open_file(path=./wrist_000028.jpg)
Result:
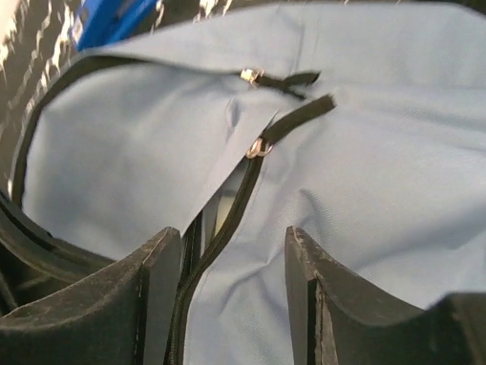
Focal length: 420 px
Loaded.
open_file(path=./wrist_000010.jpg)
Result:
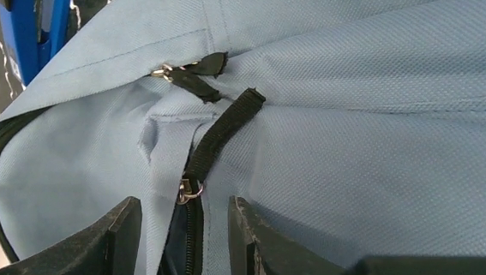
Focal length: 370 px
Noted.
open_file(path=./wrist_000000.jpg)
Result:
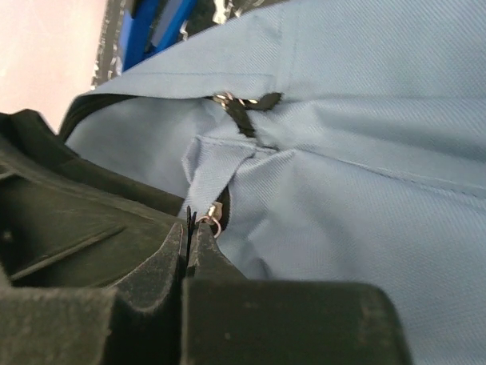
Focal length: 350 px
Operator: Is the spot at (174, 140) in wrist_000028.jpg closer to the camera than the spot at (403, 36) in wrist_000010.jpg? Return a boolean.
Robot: False
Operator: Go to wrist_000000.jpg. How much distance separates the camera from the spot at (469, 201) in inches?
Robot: Around 4.8 inches.
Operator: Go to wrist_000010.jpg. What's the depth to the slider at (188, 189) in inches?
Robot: Around 6.3 inches.
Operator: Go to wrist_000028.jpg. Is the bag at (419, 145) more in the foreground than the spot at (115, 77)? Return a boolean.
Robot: True
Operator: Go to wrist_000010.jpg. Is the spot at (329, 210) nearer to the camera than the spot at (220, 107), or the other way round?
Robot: The spot at (329, 210).
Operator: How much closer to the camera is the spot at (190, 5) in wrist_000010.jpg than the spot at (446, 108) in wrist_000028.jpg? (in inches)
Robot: 1.2 inches.
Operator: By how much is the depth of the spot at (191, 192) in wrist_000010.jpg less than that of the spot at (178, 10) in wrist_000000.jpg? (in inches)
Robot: 7.0 inches.
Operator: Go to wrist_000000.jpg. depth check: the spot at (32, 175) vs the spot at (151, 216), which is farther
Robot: The spot at (151, 216).
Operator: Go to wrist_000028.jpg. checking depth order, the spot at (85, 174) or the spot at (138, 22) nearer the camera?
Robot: The spot at (85, 174).
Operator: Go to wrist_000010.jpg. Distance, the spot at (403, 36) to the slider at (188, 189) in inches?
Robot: Around 3.9 inches.
